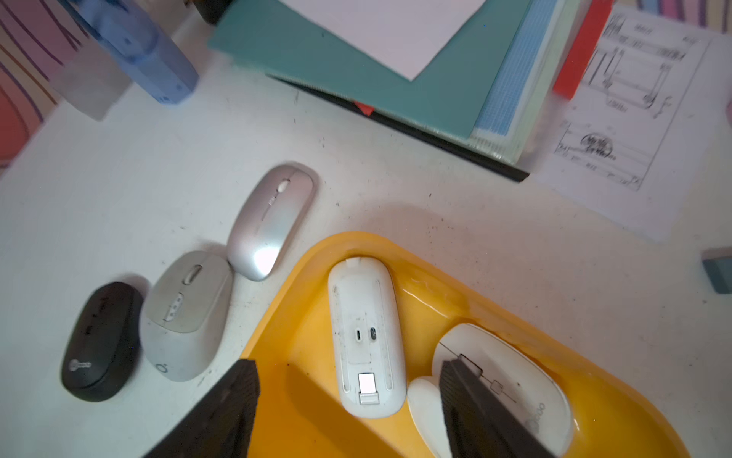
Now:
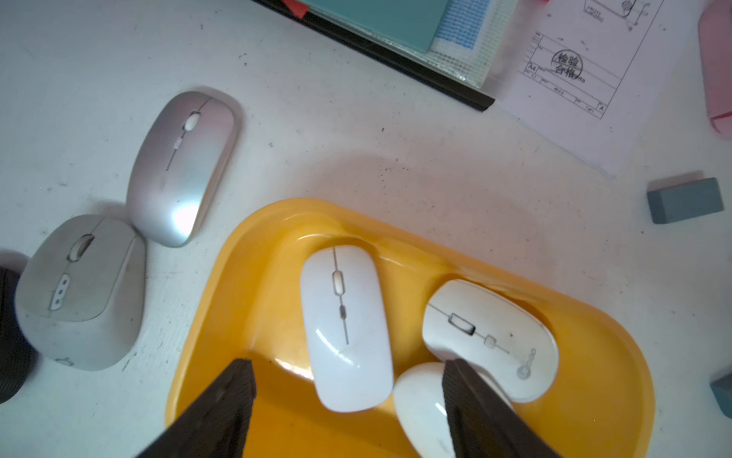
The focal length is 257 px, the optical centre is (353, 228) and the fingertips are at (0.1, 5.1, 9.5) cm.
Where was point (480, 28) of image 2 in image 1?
[512, 120]
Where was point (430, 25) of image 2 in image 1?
[470, 119]
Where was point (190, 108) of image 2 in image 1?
[282, 176]
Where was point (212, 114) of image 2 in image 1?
[297, 181]
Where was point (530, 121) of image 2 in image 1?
[565, 191]
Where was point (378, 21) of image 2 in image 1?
[427, 117]
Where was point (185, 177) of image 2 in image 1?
[273, 226]
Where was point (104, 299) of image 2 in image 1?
[202, 317]
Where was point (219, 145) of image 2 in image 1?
[299, 204]
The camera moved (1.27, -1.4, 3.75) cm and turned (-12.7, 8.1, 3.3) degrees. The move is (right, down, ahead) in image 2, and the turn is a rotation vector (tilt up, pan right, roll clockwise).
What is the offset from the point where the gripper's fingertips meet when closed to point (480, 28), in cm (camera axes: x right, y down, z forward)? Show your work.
In image 1: (512, 120)
Lens distortion: small, but non-square pixels can throw off triangulation
Depth by eye ≈ 19.2 cm
Right of the camera ≈ 9.6 cm
Down from the camera ≈ -14.0 cm
From the fingertips = (right, down, depth) − fingertips = (9.6, -14.0, 19.2) − (0.1, 5.1, 9.5) = (9.5, -19.1, 9.7) cm
Between the fingers? no
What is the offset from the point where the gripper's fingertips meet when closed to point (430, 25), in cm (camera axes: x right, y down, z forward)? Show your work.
In image 1: (470, 119)
Lens distortion: small, but non-square pixels can throw off triangulation
Depth by eye ≈ 18.1 cm
Right of the camera ≈ 5.4 cm
Down from the camera ≈ -13.3 cm
From the fingertips = (right, down, depth) − fingertips = (5.4, -13.3, 18.1) − (0.1, 5.1, 9.5) = (5.3, -18.4, 8.6) cm
Between the fingers? no
